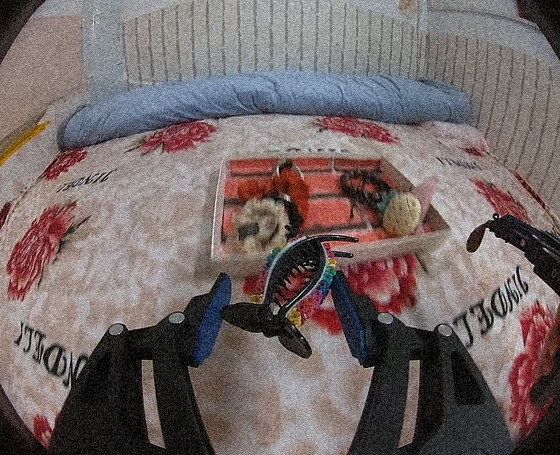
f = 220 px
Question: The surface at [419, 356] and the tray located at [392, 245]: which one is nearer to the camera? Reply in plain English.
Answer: Going with the surface at [419, 356].

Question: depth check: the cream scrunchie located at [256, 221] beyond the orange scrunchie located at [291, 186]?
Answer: nope

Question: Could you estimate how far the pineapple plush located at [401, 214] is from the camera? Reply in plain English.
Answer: It's roughly 0.255 m from the lens.

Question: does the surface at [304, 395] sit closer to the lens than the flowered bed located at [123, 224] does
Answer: yep

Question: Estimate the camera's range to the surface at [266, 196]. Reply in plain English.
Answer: Roughly 0.267 m from the viewpoint.

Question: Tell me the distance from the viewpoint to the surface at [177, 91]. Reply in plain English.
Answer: Approximately 0.632 m.

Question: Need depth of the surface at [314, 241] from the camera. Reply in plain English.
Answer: Approximately 0.128 m.

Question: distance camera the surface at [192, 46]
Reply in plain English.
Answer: About 0.762 m.

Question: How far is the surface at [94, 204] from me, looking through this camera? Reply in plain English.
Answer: Roughly 0.315 m from the viewpoint.

